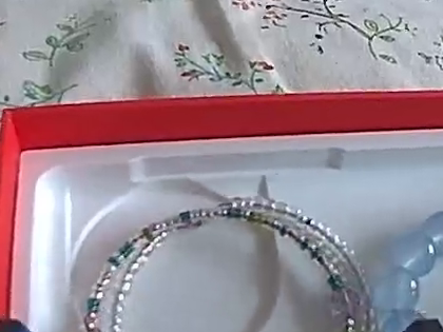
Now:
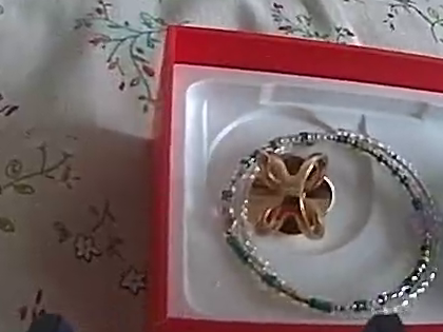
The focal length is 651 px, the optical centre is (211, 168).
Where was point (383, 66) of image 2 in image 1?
[282, 112]
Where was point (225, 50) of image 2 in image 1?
[81, 125]
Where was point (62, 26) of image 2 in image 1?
out of view
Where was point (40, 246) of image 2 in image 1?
out of view
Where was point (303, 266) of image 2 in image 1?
out of view
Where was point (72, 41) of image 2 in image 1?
out of view
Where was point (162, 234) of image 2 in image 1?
out of view
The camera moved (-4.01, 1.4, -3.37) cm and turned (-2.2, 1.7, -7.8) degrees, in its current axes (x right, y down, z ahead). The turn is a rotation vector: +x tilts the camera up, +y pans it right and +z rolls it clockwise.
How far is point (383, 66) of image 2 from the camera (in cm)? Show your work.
Same point in image 1: (282, 112)
Lens distortion: too large to triangulate
Depth ≈ 20.0 cm
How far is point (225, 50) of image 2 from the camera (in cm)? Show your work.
Same point in image 1: (81, 125)
Lens distortion: small
Without the rotation = (81, 125) rotated by (2.2, -1.7, 7.8) degrees = (69, 81)
Parallax in x = 69 − 225 = -156 px
Pixels from centre = 69 − 211 = -142 px
Depth = (focal length × move right − pixels from centre × move ahead) / parallax = (651 × (-4.01) − (-142) × (-3.37)) / (-156) = (-2610.51 − 478.54) / (-156) = -3089.05 / (-156) = 19.8 cm
